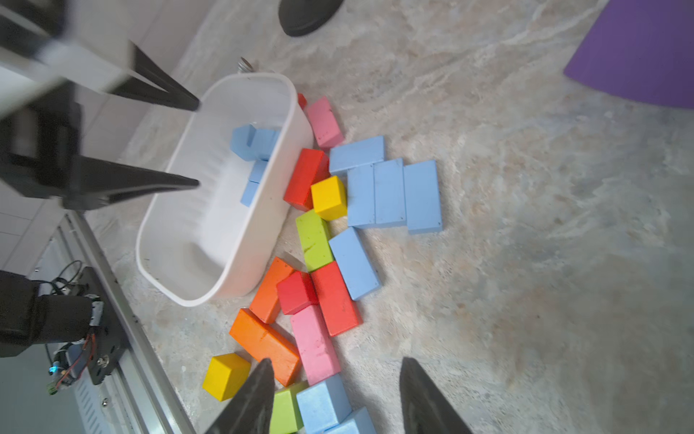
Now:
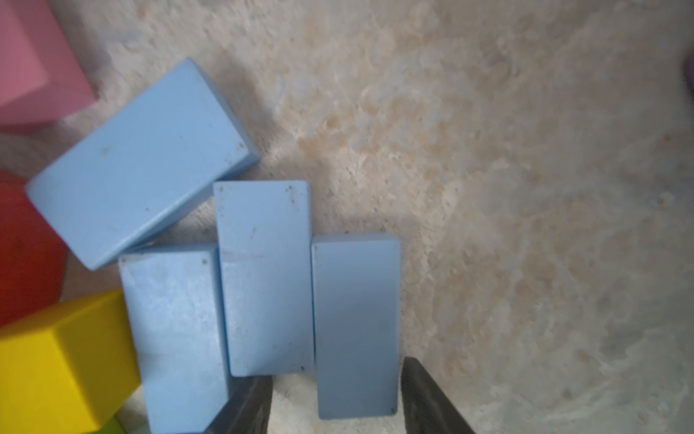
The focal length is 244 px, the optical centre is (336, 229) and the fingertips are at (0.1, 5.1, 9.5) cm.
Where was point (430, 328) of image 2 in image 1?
[461, 192]
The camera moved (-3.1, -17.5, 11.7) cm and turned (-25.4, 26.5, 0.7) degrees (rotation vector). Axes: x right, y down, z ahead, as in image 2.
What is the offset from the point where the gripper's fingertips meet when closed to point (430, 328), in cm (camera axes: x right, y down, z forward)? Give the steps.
Same point in image 1: (461, 192)
Lens distortion: small
Corrected for the turn = (461, 192) rotated by (25.4, -26.5, -0.7) degrees = (346, 75)
Shift in y = 75 - 328 = -253 px
Pixels from centre = 75 - 229 = -154 px
Depth = (focal length * move down - pixels from centre * move ahead) / shift = (244 * (-17.5) - (-154) * 11.7) / (-253) = (-4270 - (-1801.8)) / (-253) = -2468.2 / (-253) = 9.8 cm
Right of the camera ~ 3.8 cm
Down from the camera ~ 3.7 cm
From the fingertips = (right, down, depth) - fingertips = (3.8, 3.7, 9.8) - (0.1, 5.1, 9.5) = (3.7, -1.4, 0.3) cm
Is that point where the fingertips would close? maybe
